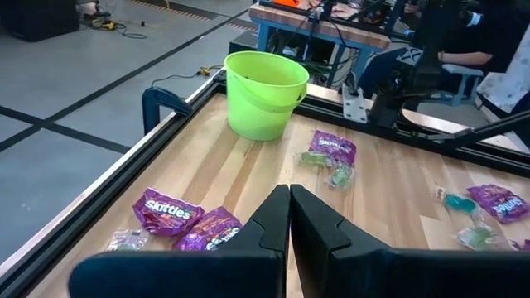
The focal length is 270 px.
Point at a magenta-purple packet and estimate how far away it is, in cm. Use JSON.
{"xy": [328, 144], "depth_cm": 50.4}
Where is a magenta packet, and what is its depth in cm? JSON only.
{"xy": [503, 204], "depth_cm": 44.2}
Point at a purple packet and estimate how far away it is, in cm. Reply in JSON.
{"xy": [168, 215], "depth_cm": 31.9}
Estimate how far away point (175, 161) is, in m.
0.406
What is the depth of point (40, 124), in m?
1.692
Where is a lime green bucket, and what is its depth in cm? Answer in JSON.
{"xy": [260, 74], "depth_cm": 53.2}
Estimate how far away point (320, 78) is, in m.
2.679
